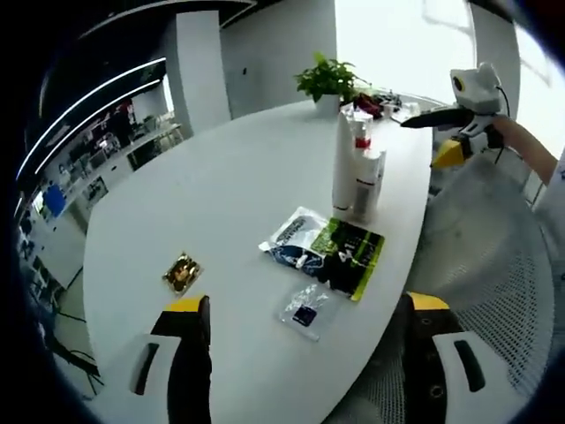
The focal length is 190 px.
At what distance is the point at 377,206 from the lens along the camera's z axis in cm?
33.6

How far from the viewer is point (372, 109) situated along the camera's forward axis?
2.715ft

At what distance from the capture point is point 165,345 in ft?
0.515

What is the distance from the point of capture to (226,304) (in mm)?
213

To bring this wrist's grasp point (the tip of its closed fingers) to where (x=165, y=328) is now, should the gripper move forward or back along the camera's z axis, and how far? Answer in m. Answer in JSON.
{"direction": "back", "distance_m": 0.065}

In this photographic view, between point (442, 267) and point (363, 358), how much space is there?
18.8 cm

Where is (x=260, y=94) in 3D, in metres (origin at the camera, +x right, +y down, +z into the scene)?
(-0.658, -2.006, 2.503)

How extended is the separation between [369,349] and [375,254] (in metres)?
0.136

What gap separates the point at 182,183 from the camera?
471 millimetres

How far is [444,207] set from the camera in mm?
283

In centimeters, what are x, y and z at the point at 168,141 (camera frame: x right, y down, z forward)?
(-231.0, -131.8, 243.3)

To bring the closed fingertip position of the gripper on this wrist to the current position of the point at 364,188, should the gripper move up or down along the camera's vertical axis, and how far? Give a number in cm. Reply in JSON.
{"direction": "up", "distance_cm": 9.2}

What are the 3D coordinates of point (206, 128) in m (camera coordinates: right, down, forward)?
(-1.423, -1.332, 2.299)

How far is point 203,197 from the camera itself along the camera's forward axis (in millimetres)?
400

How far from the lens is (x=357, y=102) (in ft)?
2.865

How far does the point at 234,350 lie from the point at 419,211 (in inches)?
15.11

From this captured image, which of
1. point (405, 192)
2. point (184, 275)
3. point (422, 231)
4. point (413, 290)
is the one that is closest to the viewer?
point (413, 290)

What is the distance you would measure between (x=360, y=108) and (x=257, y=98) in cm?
244.5

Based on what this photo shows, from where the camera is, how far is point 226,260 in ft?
0.876

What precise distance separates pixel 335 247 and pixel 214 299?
190mm

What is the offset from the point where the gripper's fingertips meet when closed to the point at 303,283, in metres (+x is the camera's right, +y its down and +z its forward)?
(0.005, 0.034, 0.110)

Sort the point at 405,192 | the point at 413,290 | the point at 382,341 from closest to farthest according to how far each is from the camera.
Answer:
1. the point at 382,341
2. the point at 413,290
3. the point at 405,192

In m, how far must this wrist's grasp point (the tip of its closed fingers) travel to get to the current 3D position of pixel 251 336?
0.120

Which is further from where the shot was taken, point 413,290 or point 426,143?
point 426,143

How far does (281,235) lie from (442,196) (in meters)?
0.324

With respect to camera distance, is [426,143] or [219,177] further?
[426,143]

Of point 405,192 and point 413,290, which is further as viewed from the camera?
point 405,192
